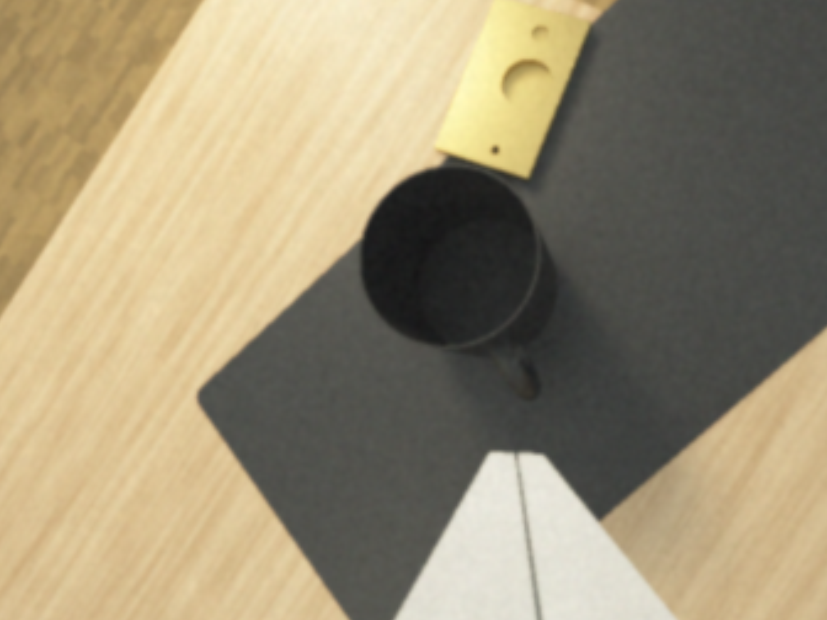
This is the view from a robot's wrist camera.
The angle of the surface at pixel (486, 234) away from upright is 89°.
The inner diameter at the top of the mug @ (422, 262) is 8 cm.
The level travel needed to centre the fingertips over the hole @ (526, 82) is 19 cm.
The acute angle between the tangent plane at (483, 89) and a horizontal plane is 0°.
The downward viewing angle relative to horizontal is 72°.
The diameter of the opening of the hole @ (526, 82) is 3 cm.
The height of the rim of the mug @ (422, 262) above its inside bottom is 9 cm.
